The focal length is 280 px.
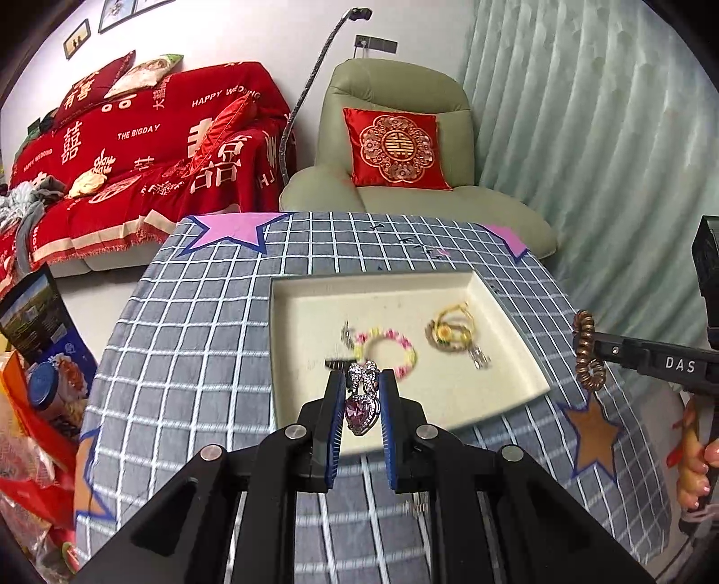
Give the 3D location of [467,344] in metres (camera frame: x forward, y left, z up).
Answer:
(0.315, -0.126, -0.044)

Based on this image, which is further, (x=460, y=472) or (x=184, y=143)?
(x=184, y=143)

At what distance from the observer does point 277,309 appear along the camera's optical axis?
0.321 metres

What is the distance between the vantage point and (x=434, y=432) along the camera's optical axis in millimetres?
78

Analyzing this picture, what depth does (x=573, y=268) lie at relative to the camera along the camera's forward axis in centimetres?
78.2

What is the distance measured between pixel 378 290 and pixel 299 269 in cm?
11.6

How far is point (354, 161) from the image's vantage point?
978mm

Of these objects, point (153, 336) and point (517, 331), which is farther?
point (517, 331)

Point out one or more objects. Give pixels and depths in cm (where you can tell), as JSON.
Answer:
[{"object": "tie", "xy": [587, 354]}, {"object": "pink heart stone", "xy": [360, 404], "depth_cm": 12.2}, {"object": "cream tray", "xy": [310, 292], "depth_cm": 34.1}, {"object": "red-covered sofa", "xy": [134, 157]}, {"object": "red cushion", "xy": [396, 148], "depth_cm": 95.4}, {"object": "grey checked cloth", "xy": [202, 314], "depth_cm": 30.3}]

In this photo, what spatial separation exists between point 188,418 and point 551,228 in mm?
1167

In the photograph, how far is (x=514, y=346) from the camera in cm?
31.6

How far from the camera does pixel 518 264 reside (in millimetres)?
503

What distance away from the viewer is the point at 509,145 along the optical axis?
1.012 meters

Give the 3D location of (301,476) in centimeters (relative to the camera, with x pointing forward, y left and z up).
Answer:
(6.6, 1.7, -4.7)

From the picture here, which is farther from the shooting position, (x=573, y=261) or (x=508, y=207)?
(x=508, y=207)

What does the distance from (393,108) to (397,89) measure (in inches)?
4.34

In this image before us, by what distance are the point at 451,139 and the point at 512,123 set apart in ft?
1.068

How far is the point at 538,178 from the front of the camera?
3.014ft
